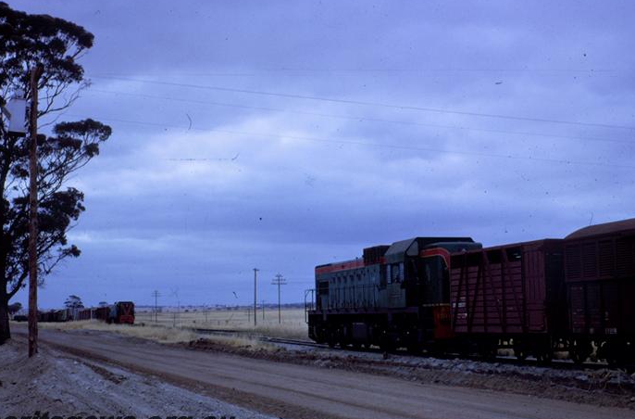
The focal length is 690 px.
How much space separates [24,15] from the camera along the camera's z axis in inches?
1421

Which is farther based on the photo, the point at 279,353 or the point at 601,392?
the point at 279,353

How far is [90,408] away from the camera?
47.6ft

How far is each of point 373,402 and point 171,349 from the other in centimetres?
2547

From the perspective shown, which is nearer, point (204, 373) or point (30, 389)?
point (30, 389)

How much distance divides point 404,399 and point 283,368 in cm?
966

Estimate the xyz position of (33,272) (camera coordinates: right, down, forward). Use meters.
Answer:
(-10.82, 2.42, 26.14)

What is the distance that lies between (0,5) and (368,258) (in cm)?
2295

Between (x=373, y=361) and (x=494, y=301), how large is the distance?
16.3 ft

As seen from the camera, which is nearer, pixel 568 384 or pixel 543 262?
pixel 568 384

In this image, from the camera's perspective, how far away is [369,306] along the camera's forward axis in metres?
31.3

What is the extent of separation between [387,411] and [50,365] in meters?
13.6

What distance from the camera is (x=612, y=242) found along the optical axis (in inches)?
719

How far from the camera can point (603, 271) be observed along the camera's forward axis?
60.7 ft

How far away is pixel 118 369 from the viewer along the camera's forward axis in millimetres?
24005

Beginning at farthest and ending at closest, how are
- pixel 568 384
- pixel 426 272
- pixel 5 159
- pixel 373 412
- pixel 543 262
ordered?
pixel 5 159 → pixel 426 272 → pixel 543 262 → pixel 568 384 → pixel 373 412

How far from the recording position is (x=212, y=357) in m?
31.0

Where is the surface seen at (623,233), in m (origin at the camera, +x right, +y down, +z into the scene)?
(7.81, 0.60, 17.91)

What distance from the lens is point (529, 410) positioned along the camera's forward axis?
45.3 ft

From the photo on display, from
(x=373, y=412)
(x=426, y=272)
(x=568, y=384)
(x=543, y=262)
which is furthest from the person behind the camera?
(x=426, y=272)

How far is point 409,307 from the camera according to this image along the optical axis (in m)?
27.8

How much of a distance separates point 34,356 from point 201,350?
38.1 ft

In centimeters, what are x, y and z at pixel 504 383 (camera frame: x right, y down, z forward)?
(486, 450, 1814)
